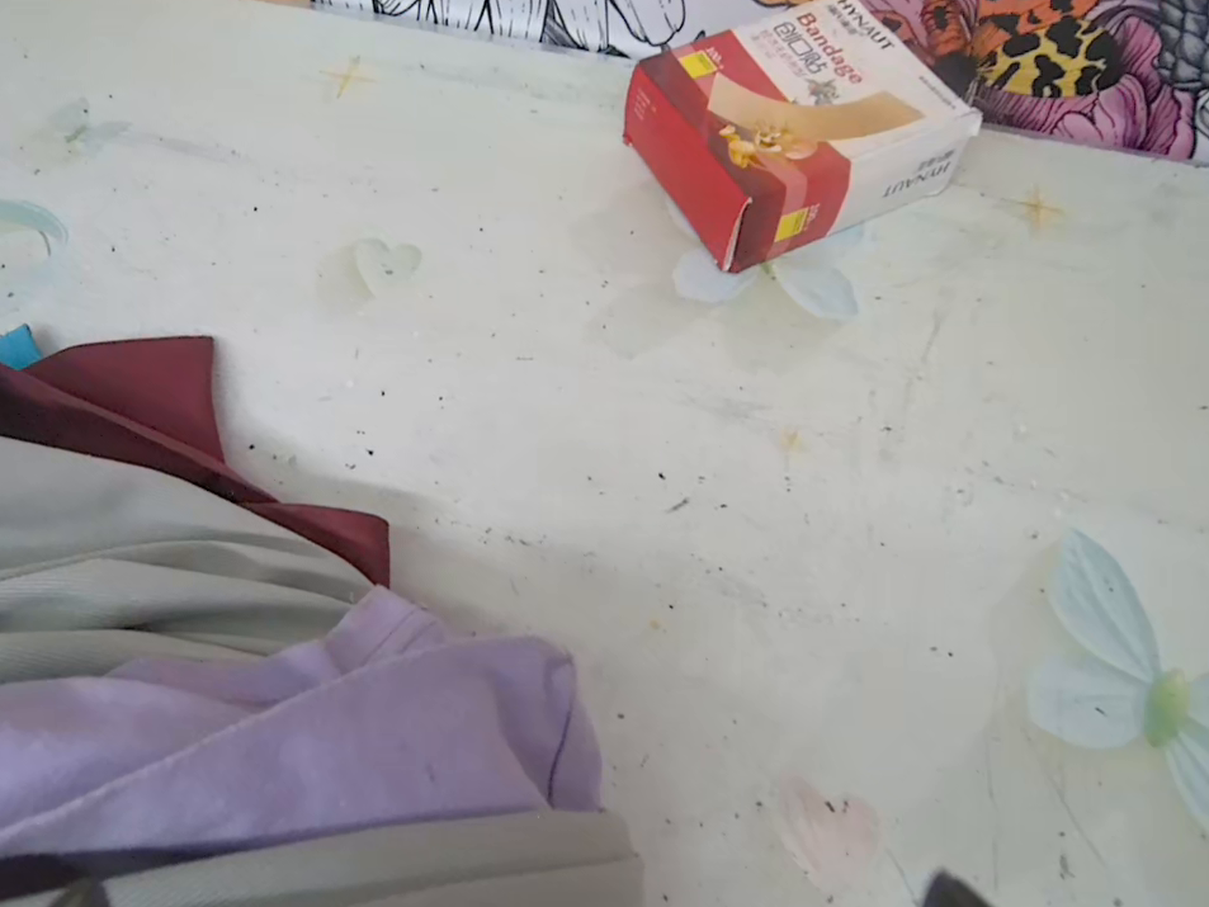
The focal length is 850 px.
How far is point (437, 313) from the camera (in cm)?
40.3
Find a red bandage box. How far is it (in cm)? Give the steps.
Location: (796, 127)
Endpoints: (657, 179), (929, 70)
Apparent size = √((929 − 657)² + (179 − 70)²) = 293 px
Physical size ≈ 14.2 cm
Distance from the camera = focal length × physical size ÷ apparent size = 850 × 14.2 ÷ 293 = 41.2 cm
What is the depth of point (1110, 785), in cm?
29.9
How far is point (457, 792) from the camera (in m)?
0.19
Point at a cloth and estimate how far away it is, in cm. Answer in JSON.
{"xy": [398, 719], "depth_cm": 18.9}
